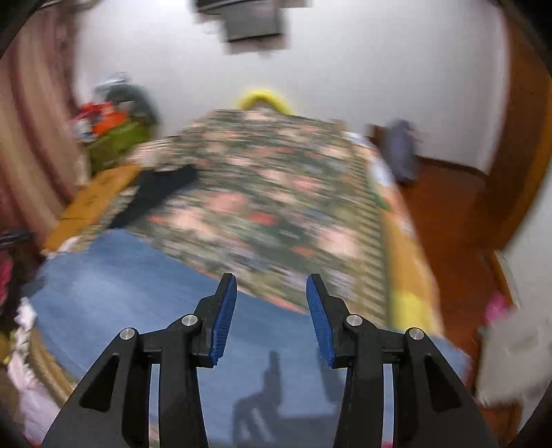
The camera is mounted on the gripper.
Input: Which is farther from the spot the photo was taken from, the surface at [144, 73] or the surface at [168, 305]?
Output: The surface at [144, 73]
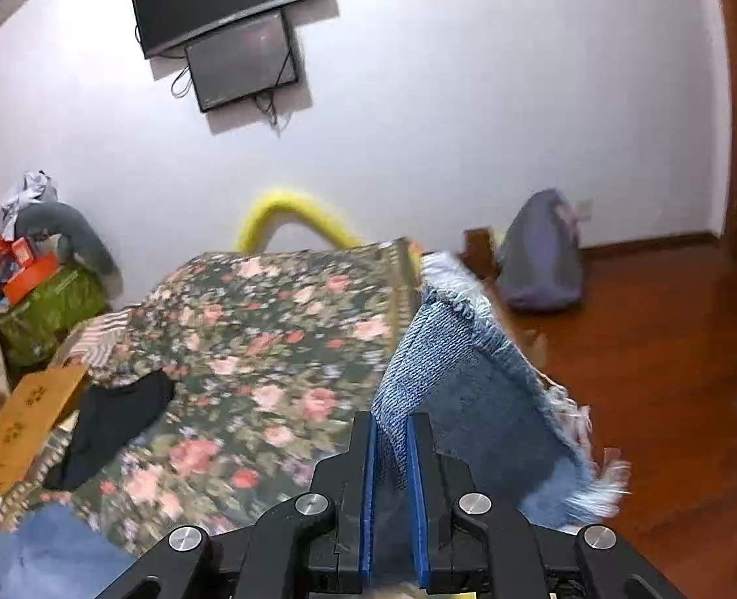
Input: Which is farther from the spot the photo was taken from, the surface at [311, 548] or the surface at [224, 308]?
Output: The surface at [224, 308]
